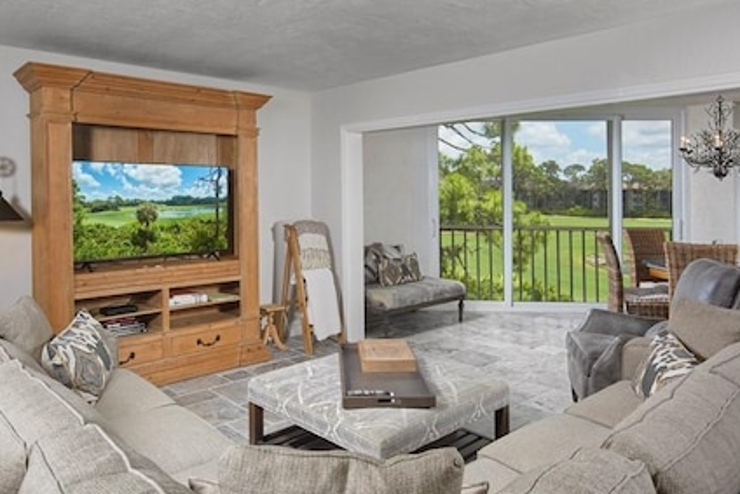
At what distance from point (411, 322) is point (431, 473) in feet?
18.5

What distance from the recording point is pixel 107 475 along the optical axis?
972 mm

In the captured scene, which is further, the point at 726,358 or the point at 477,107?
the point at 477,107

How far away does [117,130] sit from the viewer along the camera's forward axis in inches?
181

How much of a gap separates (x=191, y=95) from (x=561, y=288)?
5.08 m

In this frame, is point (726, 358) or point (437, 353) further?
point (437, 353)

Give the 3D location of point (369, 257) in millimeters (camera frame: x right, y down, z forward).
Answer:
(-10, 118, 6372)

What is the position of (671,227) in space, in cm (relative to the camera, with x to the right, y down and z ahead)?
(360, -22, 723)

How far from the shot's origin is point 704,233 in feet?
22.4

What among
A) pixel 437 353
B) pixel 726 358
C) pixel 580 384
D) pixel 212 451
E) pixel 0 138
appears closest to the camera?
pixel 726 358

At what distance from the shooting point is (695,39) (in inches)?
138

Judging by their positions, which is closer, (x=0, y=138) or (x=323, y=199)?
(x=0, y=138)

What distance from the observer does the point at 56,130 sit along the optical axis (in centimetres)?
393

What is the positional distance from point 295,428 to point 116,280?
77.1 inches

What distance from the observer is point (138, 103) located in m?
4.30

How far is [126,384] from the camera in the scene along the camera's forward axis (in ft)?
9.05

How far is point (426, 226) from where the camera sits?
24.5 feet

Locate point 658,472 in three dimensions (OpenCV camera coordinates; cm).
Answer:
(50, 39, 103)

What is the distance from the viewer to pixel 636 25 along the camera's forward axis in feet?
12.2

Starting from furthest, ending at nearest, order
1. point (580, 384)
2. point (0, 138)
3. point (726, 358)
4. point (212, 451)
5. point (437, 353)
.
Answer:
point (437, 353)
point (0, 138)
point (580, 384)
point (212, 451)
point (726, 358)

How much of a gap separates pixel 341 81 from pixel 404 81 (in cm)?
60

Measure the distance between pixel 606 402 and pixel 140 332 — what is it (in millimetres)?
3259

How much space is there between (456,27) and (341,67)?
1.28 meters
